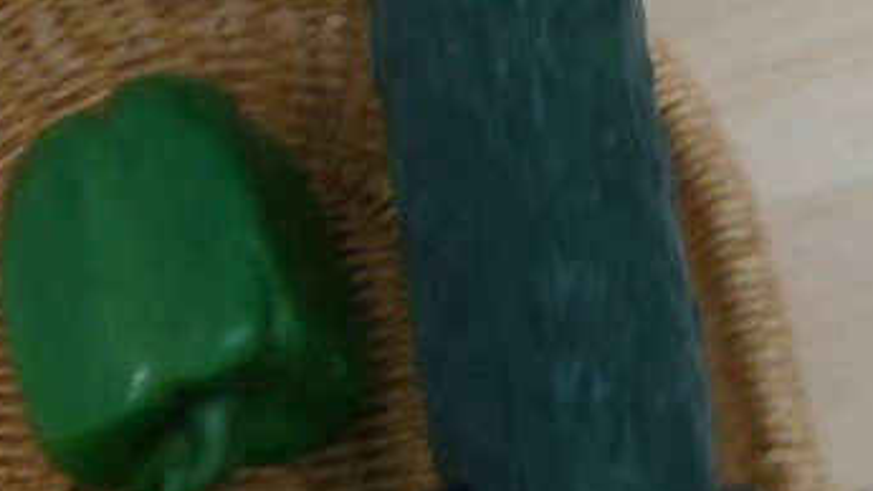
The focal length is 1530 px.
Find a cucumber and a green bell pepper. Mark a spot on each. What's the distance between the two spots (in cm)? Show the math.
Cucumber: at (557, 327), depth ≈ 17.3 cm
Green bell pepper: at (180, 320), depth ≈ 31.0 cm
Gap in the image plane ≈ 5.8 cm
Depth gap = 31.0 − 17.3 = 13.7 cm
Total distance = √(gap in the image plane² + depth gap²) = √(5.8² + 13.7²) = 14.9 cm
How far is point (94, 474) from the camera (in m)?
0.328
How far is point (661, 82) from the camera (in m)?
0.276
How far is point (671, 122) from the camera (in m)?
0.274
